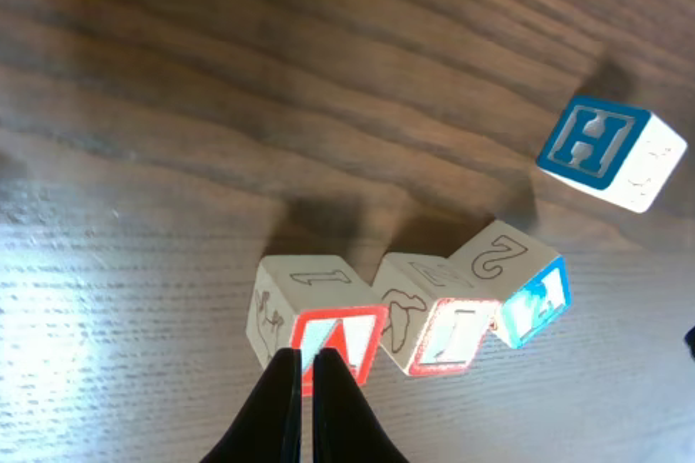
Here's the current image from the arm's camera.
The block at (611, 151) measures four centimetres across.
